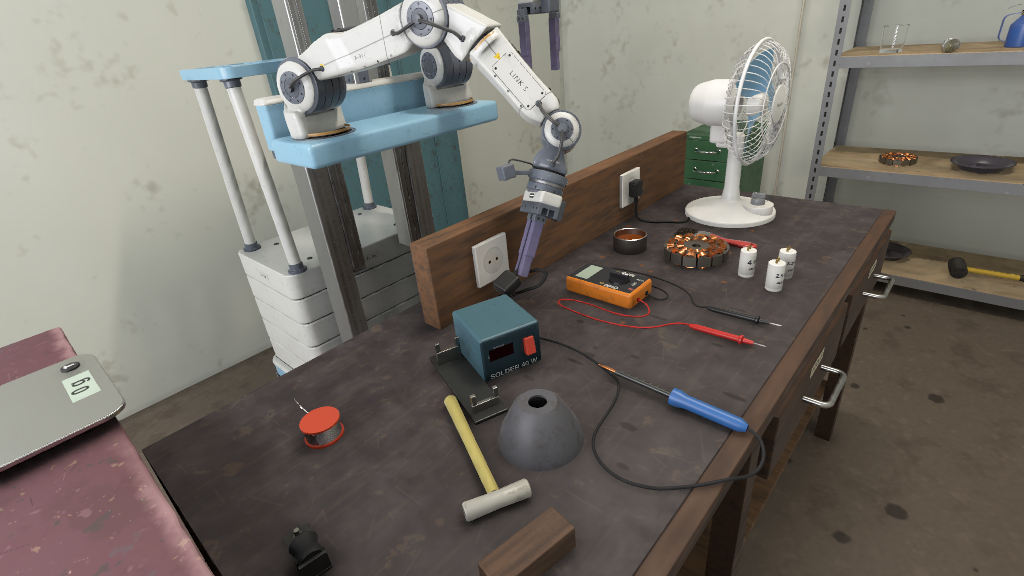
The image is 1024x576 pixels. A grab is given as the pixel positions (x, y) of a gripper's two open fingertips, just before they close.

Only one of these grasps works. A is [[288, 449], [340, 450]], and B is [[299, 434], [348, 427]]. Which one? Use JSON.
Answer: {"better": "B", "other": "slips"}

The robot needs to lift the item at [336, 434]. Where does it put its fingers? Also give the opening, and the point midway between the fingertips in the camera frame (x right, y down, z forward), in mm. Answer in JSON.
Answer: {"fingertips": [[296, 442], [349, 421]], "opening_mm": 72, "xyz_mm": [-256, 195, 691]}

